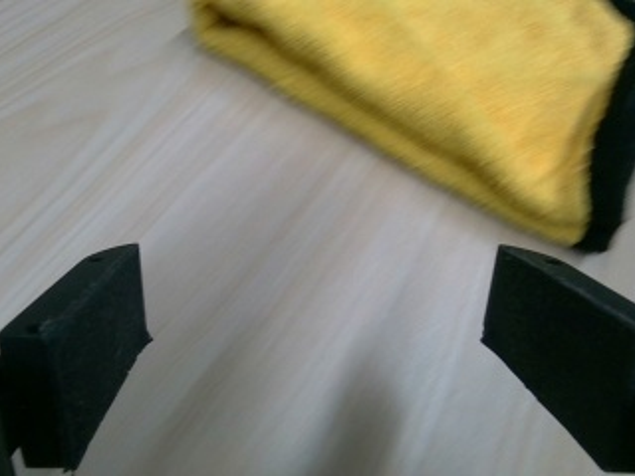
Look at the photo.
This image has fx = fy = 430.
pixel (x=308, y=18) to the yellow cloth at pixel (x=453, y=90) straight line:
6.5 cm
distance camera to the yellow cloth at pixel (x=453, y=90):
17.7 cm
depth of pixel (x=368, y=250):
15.3 cm
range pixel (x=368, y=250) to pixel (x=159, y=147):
8.6 cm
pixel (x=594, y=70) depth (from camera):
21.3 cm
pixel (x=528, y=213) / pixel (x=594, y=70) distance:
9.8 cm
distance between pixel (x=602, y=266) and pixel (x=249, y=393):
13.7 cm
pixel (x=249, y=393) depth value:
12.4 cm
